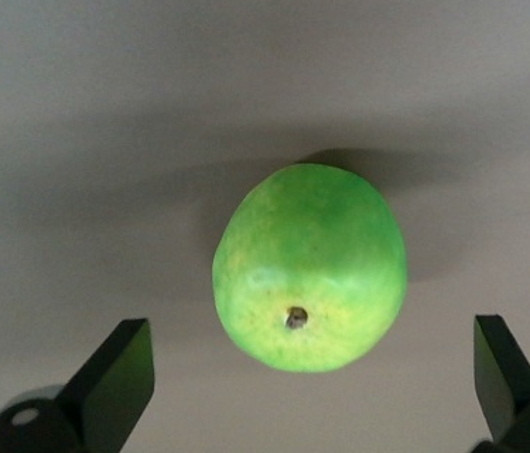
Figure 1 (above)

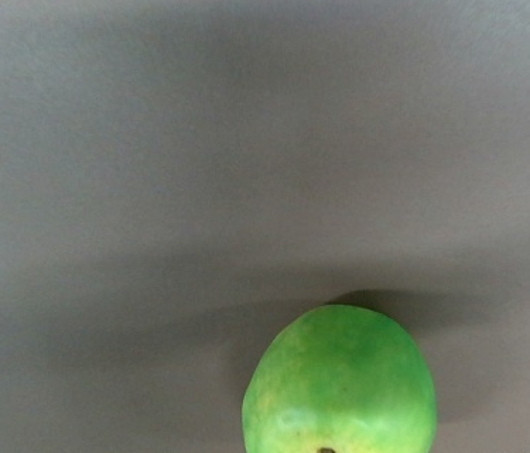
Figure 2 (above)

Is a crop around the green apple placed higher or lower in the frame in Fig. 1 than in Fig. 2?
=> higher
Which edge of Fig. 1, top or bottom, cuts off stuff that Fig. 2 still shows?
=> top
